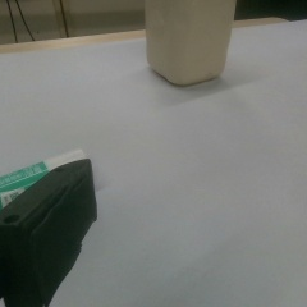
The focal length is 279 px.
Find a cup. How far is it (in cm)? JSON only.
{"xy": [191, 38], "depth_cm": 28.8}
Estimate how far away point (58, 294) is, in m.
0.146
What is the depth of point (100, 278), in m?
0.155
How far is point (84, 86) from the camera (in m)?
0.313
